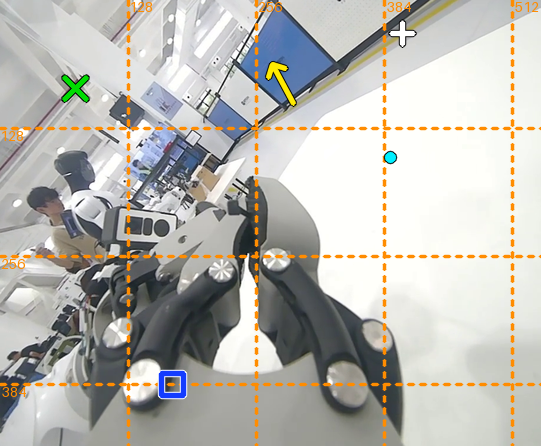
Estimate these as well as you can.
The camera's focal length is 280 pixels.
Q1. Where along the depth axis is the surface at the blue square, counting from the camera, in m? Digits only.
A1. 0.07

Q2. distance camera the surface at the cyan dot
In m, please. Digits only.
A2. 0.36

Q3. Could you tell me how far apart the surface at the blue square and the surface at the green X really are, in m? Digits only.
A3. 6.24

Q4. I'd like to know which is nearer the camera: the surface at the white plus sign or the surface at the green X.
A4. surface at the white plus sign

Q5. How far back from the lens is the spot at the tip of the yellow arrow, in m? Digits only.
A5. 3.13

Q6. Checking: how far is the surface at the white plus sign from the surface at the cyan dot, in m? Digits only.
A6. 2.38

